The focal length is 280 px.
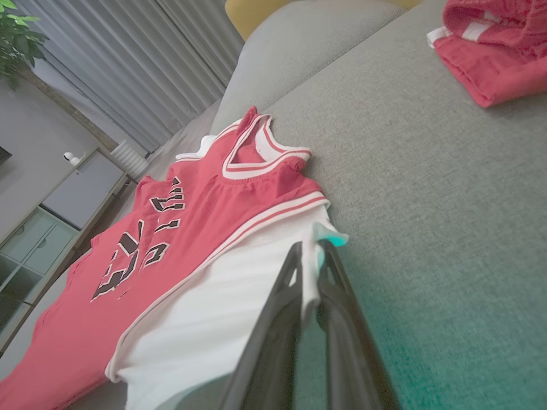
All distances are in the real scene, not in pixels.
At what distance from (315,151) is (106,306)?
23.8 cm

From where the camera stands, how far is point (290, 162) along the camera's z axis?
0.220 metres

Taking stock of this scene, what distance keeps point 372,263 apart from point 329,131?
0.142 metres

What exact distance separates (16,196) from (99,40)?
195.5 centimetres

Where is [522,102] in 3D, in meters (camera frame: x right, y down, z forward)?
(0.139, -0.058, 0.143)

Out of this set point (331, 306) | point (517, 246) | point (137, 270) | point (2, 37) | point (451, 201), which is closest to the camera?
point (331, 306)

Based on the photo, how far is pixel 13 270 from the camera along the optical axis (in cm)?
185.0

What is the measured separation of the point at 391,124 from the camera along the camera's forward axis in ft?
0.655

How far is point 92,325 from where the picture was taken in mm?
264

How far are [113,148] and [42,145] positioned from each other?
622 mm

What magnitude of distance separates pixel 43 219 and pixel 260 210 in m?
2.515

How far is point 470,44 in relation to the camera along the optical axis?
200mm

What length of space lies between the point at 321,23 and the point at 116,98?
3.603m

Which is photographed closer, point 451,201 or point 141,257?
point 451,201

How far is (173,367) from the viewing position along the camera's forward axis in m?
0.157

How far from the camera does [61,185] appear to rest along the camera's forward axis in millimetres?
2404

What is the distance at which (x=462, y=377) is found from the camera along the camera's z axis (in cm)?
9.1

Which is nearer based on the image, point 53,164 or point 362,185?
point 362,185

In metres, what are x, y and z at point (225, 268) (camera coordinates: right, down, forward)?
(-0.030, 0.040, 0.179)

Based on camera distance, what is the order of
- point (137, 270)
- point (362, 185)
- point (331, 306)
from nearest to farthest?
point (331, 306), point (362, 185), point (137, 270)

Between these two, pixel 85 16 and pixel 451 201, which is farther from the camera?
pixel 85 16

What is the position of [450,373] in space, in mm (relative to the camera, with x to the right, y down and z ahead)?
(67, 64, 94)

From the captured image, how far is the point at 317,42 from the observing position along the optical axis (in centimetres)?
64.9
